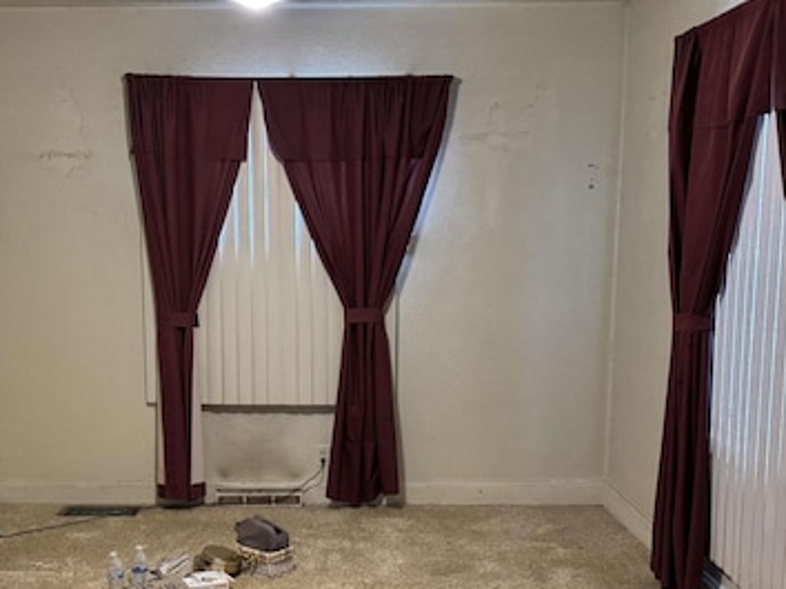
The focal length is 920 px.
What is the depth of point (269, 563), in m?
3.92
